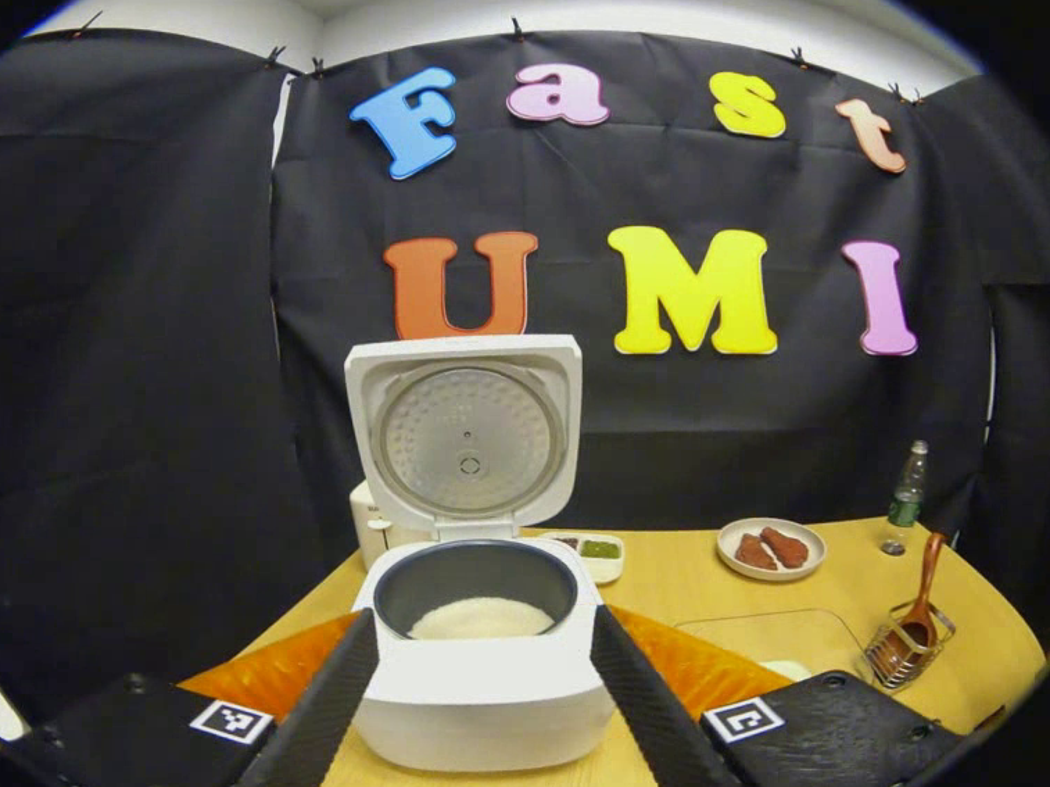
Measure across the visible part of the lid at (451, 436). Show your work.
True size ≈ 22.1 cm
Endpoints: (357, 440), (578, 433)
Apparent size = sqrt((578 - 357)^2 + (440 - 433)^2) = 221 px
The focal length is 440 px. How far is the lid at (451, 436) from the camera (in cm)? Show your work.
Depth = focal length * true size / apparent size = 440 * 22.1 / 221 = 44.0 cm
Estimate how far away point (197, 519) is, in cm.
72.9
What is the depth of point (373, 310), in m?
0.852
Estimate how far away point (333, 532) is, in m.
0.966
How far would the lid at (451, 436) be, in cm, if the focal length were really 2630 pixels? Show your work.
Depth = focal length * true size / apparent size = 2630 * 22.1 / 221 = 263.0 cm
